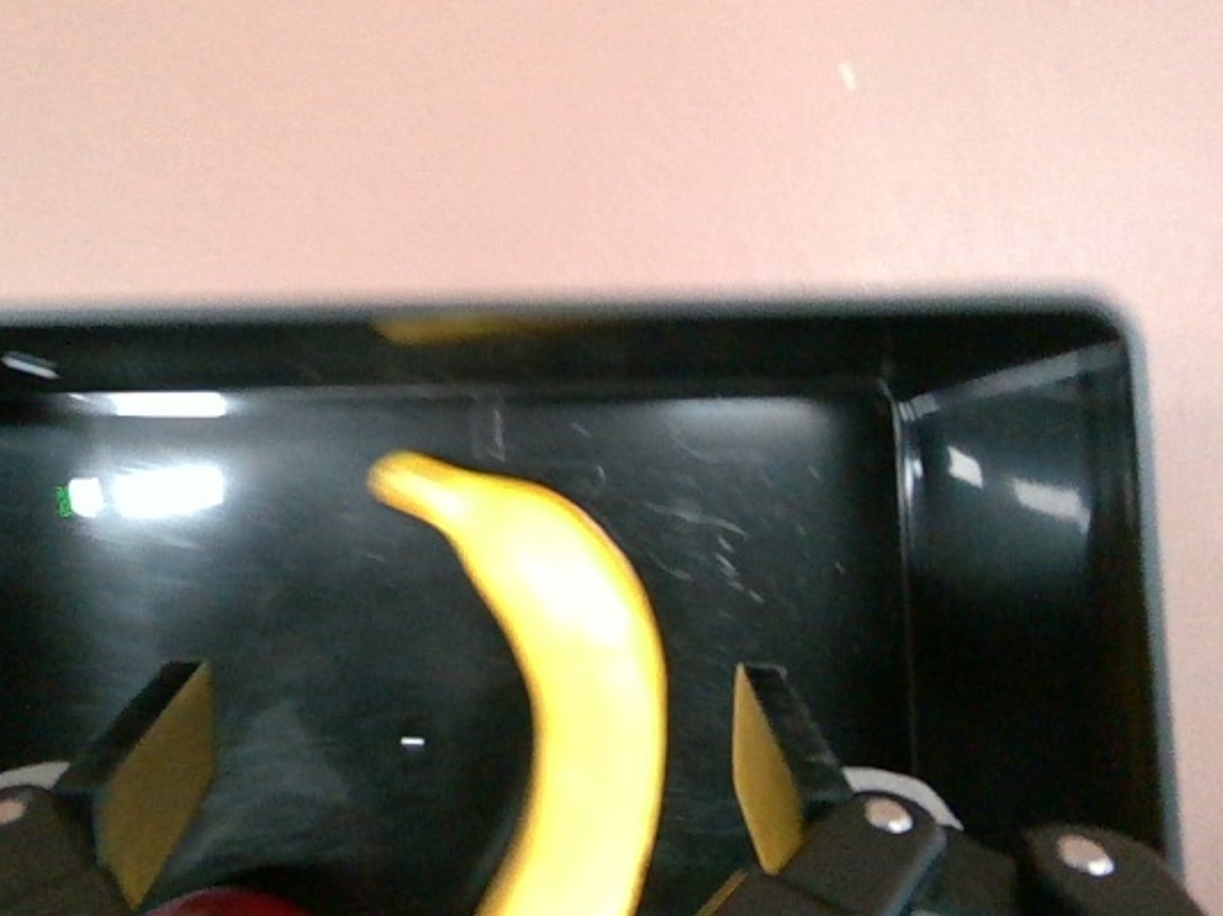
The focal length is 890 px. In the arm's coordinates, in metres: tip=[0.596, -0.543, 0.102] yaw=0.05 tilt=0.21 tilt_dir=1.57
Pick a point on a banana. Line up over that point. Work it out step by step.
Banana: pixel (581, 655)
Going straight down, the gripper lands at: (494, 626)
Error right in the image ~ 0.024 m
Error up in the image ~ -0.002 m
Image right, in the arm's axes = (cos(yaw), sin(yaw)) = (cos(0.05), sin(0.05)) = (0.999, 0.050)
Image up, in the arm's axes = (-sin(yaw), cos(yaw)) = (-0.050, 0.999)
Move = error right * image right + error up * image up = 0.024 * (0.999, 0.050) + (-0.002) * (-0.050, 0.999) = (0.024, -0.001) m
New position = tip + move = (0.596, -0.543) + (0.024, -0.001) = (0.620, -0.544) m
Length of the move = sqrt(0.024**2 + (-0.001)**2) = 0.024 m
Lined up already (within 0.02 m)? 0.024 >= 0.02, so no
